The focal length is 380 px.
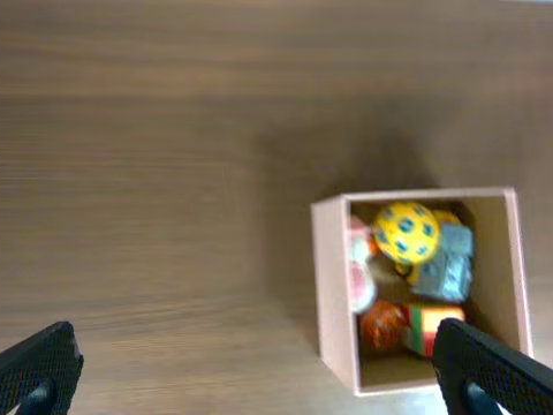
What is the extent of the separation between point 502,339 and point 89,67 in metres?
0.557

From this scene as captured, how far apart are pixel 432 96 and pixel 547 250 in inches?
10.26

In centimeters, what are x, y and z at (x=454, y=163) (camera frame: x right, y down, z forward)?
(23.4, -5.8, 50.1)

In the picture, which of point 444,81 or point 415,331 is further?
point 444,81

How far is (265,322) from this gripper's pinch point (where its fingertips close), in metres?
0.358

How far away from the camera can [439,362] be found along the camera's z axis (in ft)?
0.313

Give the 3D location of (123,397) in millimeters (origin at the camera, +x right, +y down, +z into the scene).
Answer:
(-169, 209, 403)

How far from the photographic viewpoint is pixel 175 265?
42.5 cm

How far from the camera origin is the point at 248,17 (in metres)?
0.467

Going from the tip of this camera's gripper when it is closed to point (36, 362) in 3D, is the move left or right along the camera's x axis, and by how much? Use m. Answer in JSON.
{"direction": "left", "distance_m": 0.045}

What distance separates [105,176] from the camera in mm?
420

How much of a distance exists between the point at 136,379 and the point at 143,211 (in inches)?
7.39

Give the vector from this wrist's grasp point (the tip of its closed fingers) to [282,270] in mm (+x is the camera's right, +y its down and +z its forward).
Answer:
(12, 41, 352)

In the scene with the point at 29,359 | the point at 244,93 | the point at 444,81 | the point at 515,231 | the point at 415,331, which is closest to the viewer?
the point at 29,359

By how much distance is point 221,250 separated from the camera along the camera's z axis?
43.6 cm

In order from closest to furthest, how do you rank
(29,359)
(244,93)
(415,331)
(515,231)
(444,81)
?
(29,359), (515,231), (415,331), (244,93), (444,81)

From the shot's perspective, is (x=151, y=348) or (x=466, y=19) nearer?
(x=151, y=348)

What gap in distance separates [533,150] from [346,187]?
0.912 ft

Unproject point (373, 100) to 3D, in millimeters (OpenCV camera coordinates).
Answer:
(125, -137, 488)

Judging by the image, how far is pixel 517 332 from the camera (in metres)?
0.391

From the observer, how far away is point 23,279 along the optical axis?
0.395 metres

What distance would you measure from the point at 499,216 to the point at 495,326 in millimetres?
123

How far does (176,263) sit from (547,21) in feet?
2.015

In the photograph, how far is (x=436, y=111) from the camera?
1.650 feet

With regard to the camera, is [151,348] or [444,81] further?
[444,81]

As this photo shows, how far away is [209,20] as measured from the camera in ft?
1.501

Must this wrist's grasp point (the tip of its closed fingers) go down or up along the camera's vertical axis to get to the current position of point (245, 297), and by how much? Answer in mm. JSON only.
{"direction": "down", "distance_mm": 72}
